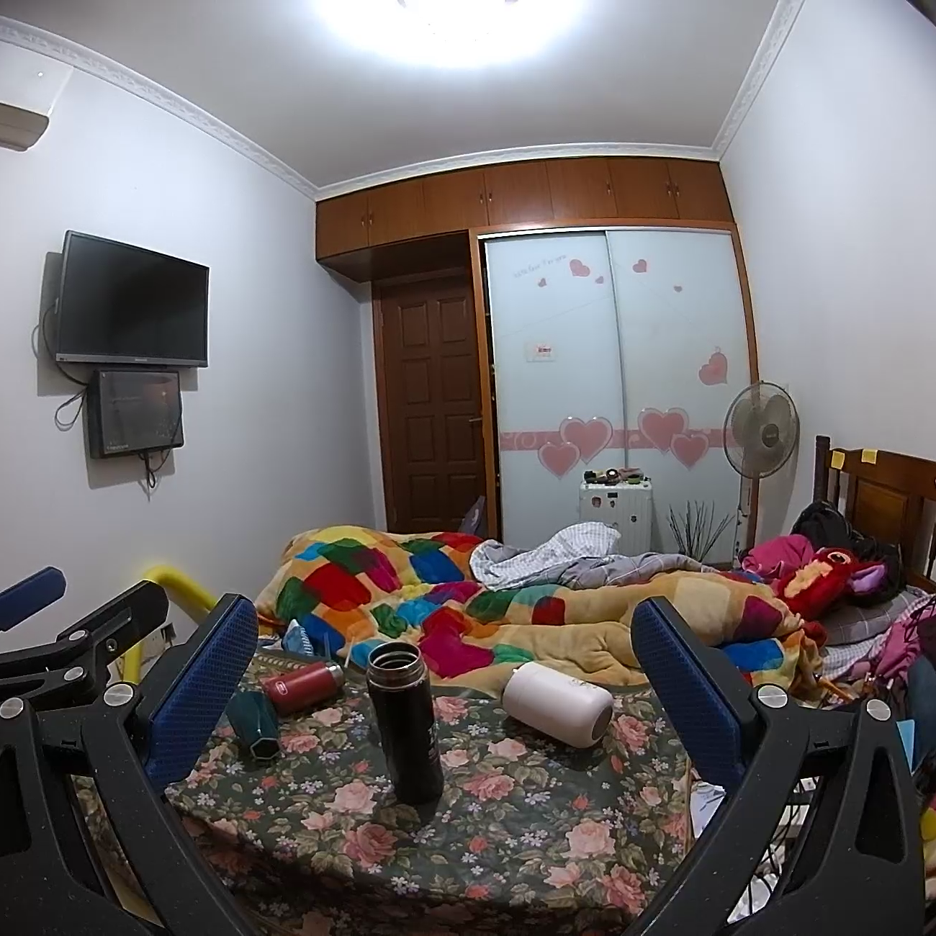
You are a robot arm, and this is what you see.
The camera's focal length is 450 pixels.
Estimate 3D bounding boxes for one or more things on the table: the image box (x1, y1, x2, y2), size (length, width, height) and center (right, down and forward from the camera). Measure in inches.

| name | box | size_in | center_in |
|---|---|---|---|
| black bottle | [366, 642, 444, 805] | [2.3, 1.6, 7.9] | [-2.3, 11.3, 16.1] |

